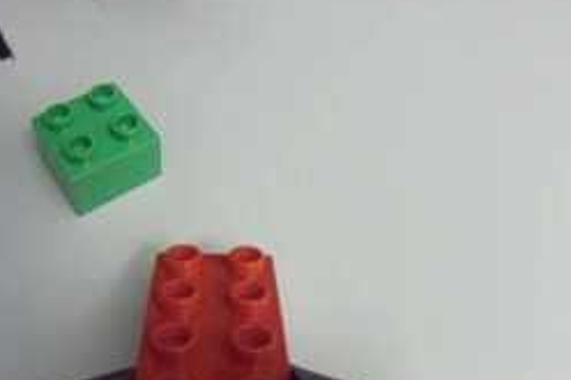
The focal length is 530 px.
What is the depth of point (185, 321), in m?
0.12
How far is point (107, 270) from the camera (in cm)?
15.6
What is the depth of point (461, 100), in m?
0.21
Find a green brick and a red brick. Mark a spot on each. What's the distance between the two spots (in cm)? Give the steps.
Green brick: pixel (100, 146), depth ≈ 15.5 cm
Red brick: pixel (215, 365), depth ≈ 11.0 cm
Offset across the image ≈ 6.6 cm
Depth offset = 15.5 - 11.0 = 4.5 cm
Distance = √(offset across the image² + depth offset²) = √(6.6² + 4.5²) = 8.0 cm
